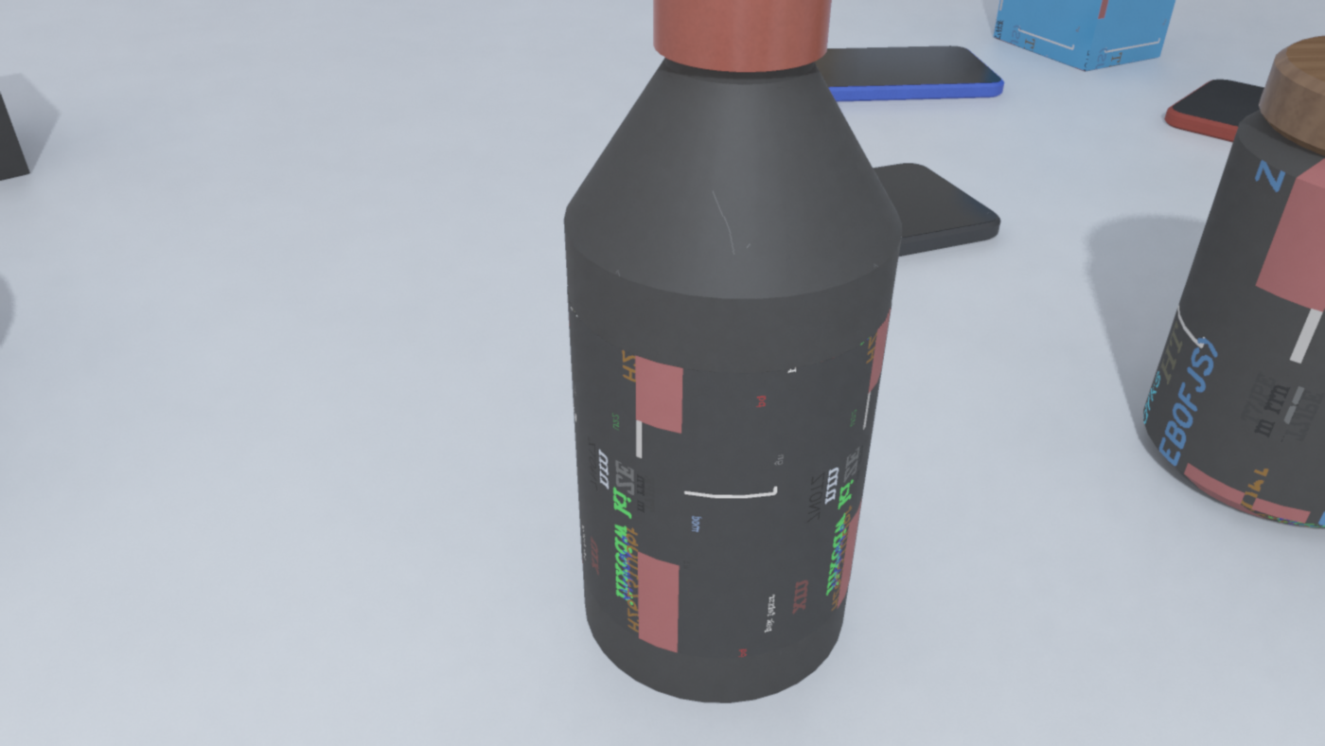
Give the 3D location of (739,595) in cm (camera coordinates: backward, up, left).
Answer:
(-20.6, -4.5, -1.6)

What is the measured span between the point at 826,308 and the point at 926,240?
0.798 ft

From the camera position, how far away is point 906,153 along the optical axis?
0.489m

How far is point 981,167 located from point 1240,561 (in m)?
0.259

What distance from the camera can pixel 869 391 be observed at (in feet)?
0.639

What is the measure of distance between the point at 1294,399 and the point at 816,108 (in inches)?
6.33

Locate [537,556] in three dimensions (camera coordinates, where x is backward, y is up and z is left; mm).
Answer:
(-263, -47, 32)

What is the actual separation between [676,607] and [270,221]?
0.966 ft

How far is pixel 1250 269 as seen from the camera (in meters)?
0.249

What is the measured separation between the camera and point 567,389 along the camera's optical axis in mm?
325

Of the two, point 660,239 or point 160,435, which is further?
point 160,435

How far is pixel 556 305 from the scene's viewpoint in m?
0.369

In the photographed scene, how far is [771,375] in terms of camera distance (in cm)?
17.6

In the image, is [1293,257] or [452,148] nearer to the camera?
[1293,257]

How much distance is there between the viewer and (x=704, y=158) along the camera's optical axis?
16.7 cm

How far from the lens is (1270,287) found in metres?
0.245

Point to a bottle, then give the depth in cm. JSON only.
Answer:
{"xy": [726, 355], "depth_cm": 17.3}

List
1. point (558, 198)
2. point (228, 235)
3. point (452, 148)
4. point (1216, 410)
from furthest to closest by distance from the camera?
point (452, 148)
point (558, 198)
point (228, 235)
point (1216, 410)
